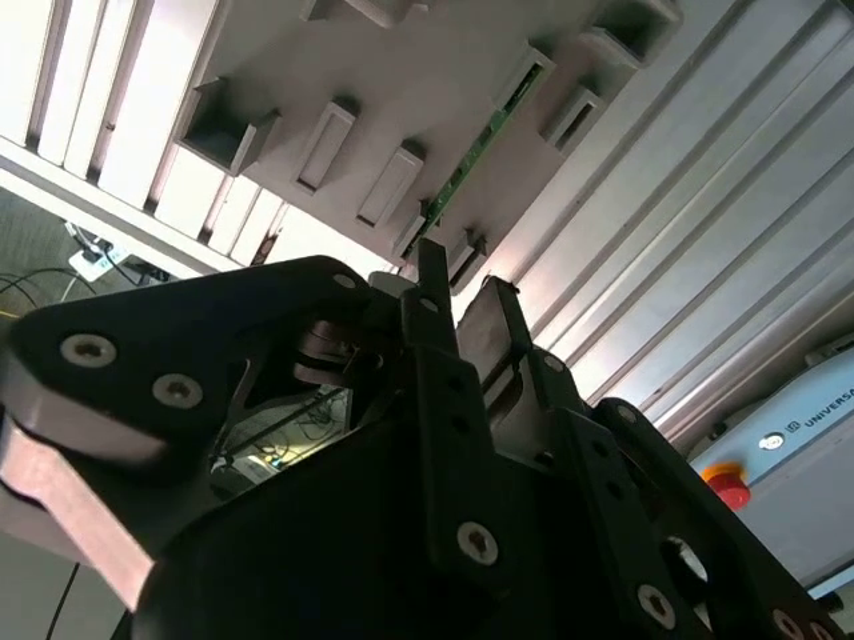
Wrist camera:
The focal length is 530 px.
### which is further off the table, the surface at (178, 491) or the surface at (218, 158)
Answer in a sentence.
The surface at (178, 491) is higher.

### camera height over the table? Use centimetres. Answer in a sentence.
The camera is at 33.0 centimeters.

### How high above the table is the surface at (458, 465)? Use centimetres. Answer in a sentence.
It's 27.6 centimeters up.

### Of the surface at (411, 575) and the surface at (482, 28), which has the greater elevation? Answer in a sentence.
It's the surface at (411, 575).

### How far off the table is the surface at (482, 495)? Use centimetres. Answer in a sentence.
It's 28.0 centimeters up.

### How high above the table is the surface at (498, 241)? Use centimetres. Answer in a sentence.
It's 0.0 centimeters up.

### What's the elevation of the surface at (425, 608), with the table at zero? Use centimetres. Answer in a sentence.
Its height is 29.5 centimeters.

